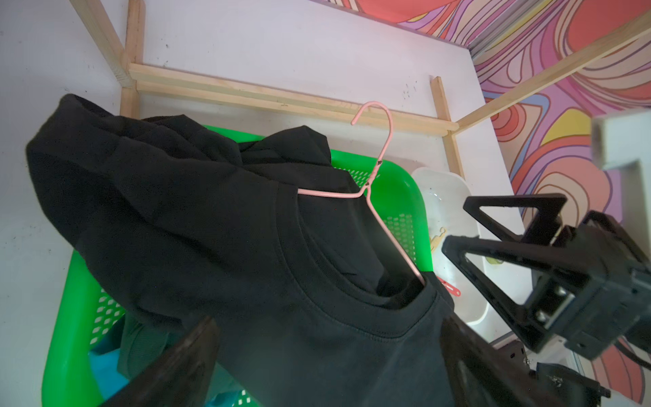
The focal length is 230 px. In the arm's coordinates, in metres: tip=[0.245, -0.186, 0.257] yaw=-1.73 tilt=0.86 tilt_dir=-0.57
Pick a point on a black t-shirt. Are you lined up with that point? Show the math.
Black t-shirt: at (179, 209)
Spot straight below the gripper: (276, 304)
Offset right in the image ≈ -0.075 m
Offset up in the image ≈ 0.065 m
Image right, in the arm's axes = (cos(yaw), sin(yaw)) = (cos(-1.73), sin(-1.73)) = (-0.159, -0.987)
Image up, in the arm's axes = (-sin(yaw), cos(yaw)) = (0.987, -0.159)
Move = offset right * image right + offset up * image up = -0.075 * (-0.159, -0.987) + 0.065 * (0.987, -0.159) = (0.076, 0.064) m
New position = tip + move = (0.245, -0.186) + (0.076, 0.064) = (0.321, -0.122) m
Distance to move = sqrt(0.076^2 + 0.064^2) = 0.099 m
Lined up (within 0.02 m)? 0.099 >= 0.02, so no
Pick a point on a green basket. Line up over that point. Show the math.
Green basket: at (89, 311)
Spot straight below the gripper: (276, 304)
Offset right in the image ≈ -0.132 m
Offset up in the image ≈ -0.005 m
Image right, in the arm's axes = (cos(yaw), sin(yaw)) = (cos(-1.73), sin(-1.73)) = (-0.159, -0.987)
Image up, in the arm's axes = (-sin(yaw), cos(yaw)) = (0.987, -0.159)
Move = offset right * image right + offset up * image up = -0.132 * (-0.159, -0.987) + (-0.005) * (0.987, -0.159) = (0.016, 0.131) m
New position = tip + move = (0.245, -0.186) + (0.016, 0.131) = (0.261, -0.055) m
Distance to move = sqrt(0.016^2 + 0.131^2) = 0.132 m
Lined up before the move (within 0.02 m)? 0.132 >= 0.02, so no
